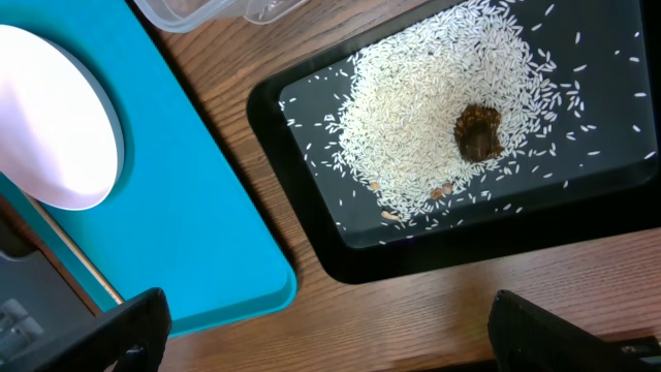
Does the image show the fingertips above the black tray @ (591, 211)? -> No
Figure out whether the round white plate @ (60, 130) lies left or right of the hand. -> Left
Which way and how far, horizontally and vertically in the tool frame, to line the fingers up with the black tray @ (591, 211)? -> Right by 19.9 cm and down by 5.2 cm
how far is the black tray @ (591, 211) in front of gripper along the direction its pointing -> ~15.1 cm
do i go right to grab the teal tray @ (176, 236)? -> No
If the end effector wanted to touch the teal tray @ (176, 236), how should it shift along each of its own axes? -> Left by 17.4 cm, down by 14.0 cm and forward by 24.8 cm
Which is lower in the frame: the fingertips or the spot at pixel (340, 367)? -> The spot at pixel (340, 367)
